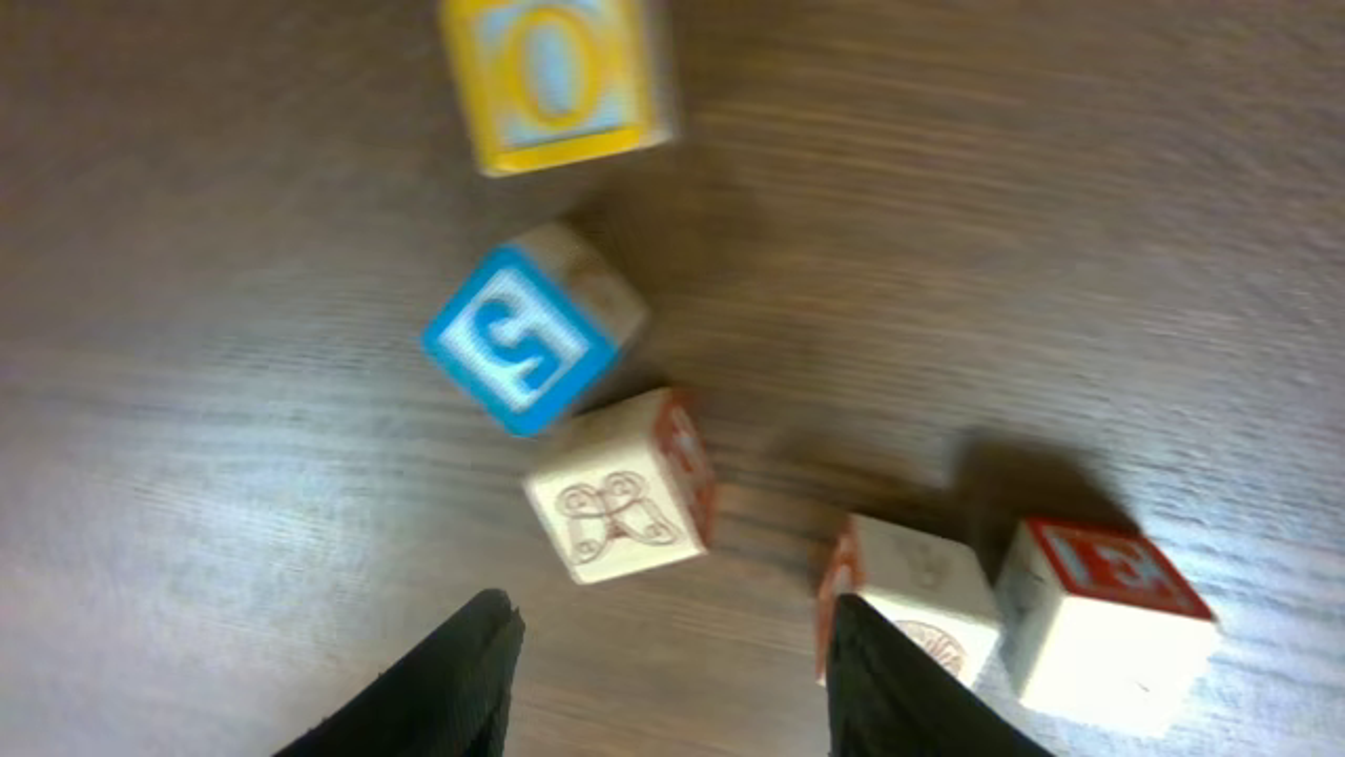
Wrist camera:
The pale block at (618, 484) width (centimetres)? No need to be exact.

4 cm

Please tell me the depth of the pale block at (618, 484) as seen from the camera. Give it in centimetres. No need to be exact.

14 cm

